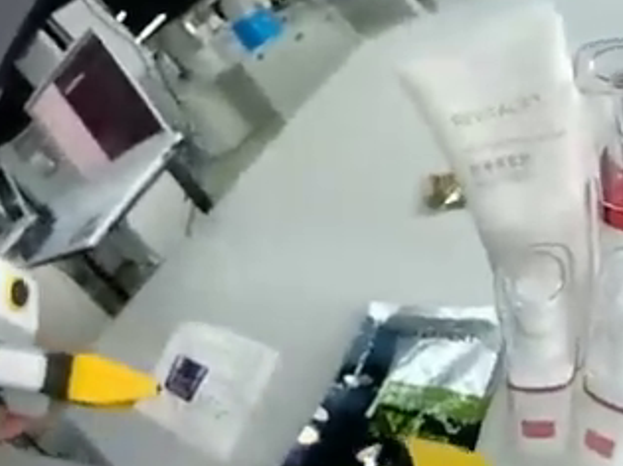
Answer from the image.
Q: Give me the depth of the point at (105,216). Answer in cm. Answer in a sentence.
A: The point at (105,216) sits about 54.9 centimetres away.
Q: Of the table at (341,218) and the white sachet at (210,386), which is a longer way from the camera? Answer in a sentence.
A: That's the table.
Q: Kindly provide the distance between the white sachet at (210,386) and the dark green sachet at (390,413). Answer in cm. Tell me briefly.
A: 11.2 centimetres
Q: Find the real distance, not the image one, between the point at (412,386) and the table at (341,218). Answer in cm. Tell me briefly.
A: Straight line: 24.6 centimetres.
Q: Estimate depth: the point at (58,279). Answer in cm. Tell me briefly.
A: Approximately 166.1 centimetres.
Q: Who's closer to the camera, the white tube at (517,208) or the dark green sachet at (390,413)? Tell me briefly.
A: The white tube, by the look of it.
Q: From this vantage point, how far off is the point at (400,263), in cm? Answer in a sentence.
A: I'd say 35.2 centimetres.
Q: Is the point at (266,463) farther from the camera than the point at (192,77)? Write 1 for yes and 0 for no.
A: 0
